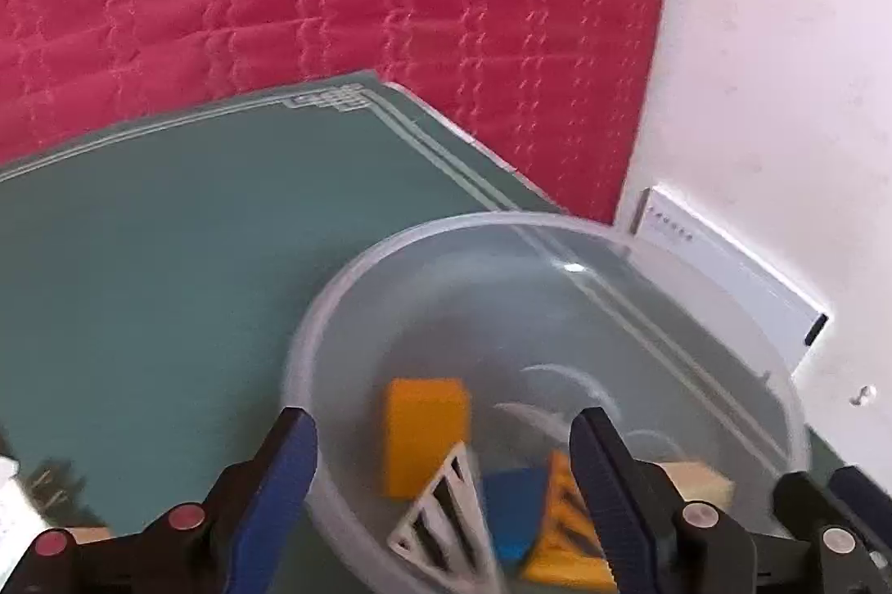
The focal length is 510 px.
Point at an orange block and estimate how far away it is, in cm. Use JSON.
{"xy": [421, 443], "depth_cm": 17.3}
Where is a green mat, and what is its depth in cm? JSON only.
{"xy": [132, 265], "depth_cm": 26.4}
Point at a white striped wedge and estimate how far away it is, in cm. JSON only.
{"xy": [446, 515], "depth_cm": 14.1}
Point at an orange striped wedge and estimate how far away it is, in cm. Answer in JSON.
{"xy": [566, 551], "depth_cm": 14.0}
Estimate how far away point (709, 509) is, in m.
0.072
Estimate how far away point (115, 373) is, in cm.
20.5
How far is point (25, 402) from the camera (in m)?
0.180
